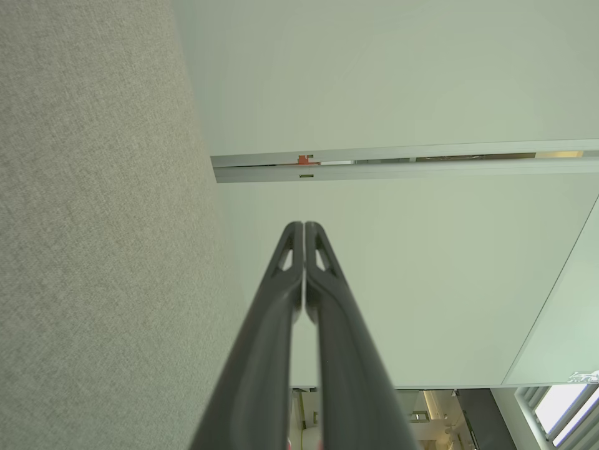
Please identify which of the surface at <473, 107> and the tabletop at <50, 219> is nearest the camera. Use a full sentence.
Between the tabletop at <50, 219> and the surface at <473, 107>, the nearer to the camera turns out to be the tabletop at <50, 219>.
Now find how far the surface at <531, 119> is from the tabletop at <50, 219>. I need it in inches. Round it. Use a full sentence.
The tabletop at <50, 219> and the surface at <531, 119> sit about 33 in from each other.
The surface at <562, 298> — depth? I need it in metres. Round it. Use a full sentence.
The surface at <562, 298> has a depth from the camera of 0.98 m.
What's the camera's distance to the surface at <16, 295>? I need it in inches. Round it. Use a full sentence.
Measured from the camera, the surface at <16, 295> is 6 in away.
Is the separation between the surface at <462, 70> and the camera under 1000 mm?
yes
